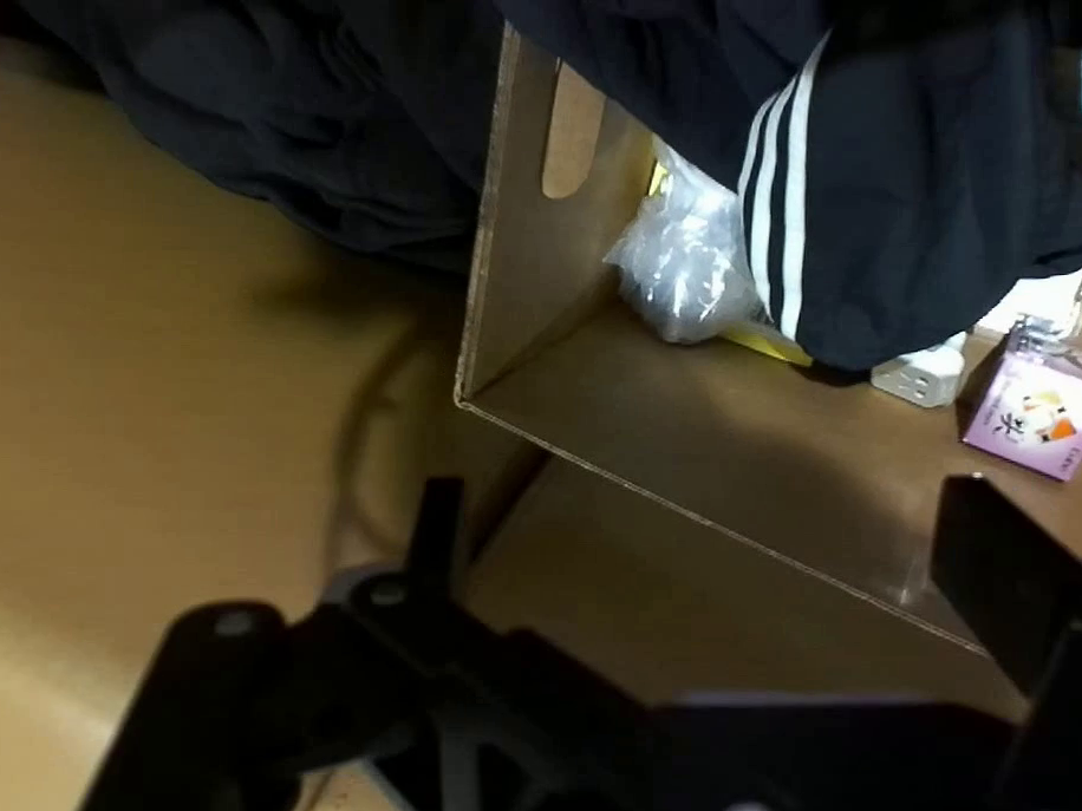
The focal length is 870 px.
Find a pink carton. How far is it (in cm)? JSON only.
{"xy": [1042, 412], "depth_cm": 49.9}
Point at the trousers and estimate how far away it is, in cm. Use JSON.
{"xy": [918, 200], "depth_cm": 38.2}
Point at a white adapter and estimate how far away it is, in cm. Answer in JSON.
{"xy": [921, 374], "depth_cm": 54.2}
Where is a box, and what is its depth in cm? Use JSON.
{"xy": [729, 455], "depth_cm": 46.6}
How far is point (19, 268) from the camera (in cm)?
47.0
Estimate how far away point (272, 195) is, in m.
0.525
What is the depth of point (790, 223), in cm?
42.8
